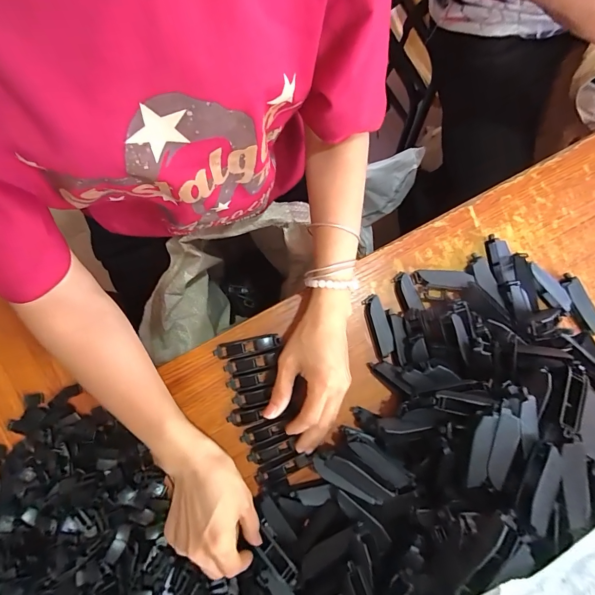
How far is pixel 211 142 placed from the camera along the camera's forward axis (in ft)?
0.82

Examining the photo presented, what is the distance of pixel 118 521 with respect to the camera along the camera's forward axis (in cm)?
36.5

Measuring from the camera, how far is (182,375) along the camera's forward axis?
394mm

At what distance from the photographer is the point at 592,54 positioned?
47.7 centimetres

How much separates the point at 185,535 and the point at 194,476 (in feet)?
0.15

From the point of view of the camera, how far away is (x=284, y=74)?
0.25 metres

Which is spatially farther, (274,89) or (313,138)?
(313,138)

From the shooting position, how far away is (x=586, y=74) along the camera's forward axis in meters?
0.48

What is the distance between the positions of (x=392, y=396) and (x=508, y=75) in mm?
537

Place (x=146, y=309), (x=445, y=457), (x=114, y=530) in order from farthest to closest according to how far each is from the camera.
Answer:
(x=146, y=309) > (x=114, y=530) > (x=445, y=457)

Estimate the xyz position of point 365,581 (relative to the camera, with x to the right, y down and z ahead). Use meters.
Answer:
(0.062, 0.257, 0.314)

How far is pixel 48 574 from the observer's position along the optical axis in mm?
340

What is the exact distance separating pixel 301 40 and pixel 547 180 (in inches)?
14.13

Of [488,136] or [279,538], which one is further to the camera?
[488,136]

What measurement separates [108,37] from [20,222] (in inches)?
5.93

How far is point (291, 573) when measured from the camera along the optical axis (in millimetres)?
340

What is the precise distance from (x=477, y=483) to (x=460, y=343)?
0.13 metres

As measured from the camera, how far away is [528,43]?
0.52 m

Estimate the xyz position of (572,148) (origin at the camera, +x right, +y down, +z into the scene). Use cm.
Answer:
(34.1, -18.5, 42.9)

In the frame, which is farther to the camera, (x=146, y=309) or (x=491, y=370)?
(x=146, y=309)

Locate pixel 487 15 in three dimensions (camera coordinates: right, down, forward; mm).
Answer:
(282, -417, 512)

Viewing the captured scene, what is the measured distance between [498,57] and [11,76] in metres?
0.64

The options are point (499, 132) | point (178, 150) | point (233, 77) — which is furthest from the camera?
point (499, 132)
